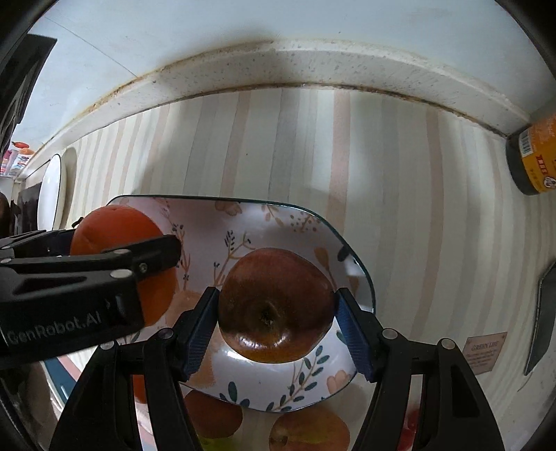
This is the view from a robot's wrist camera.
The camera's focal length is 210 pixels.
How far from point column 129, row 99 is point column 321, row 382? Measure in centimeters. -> Roughly 32.2 cm.
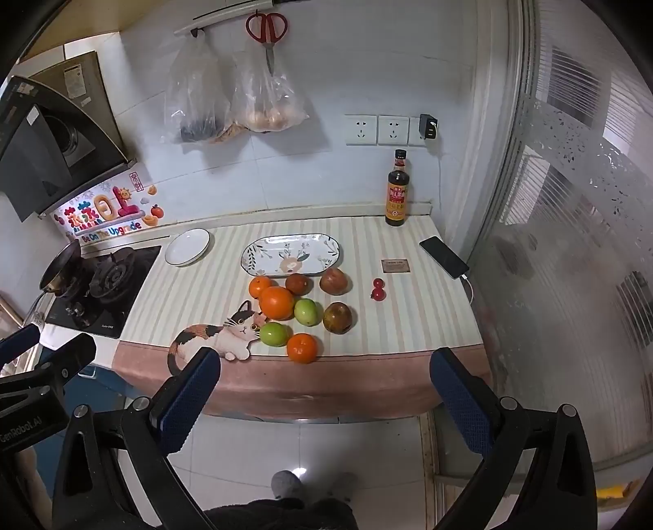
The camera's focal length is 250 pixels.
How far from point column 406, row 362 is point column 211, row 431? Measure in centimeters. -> Roughly 112.7 cm.
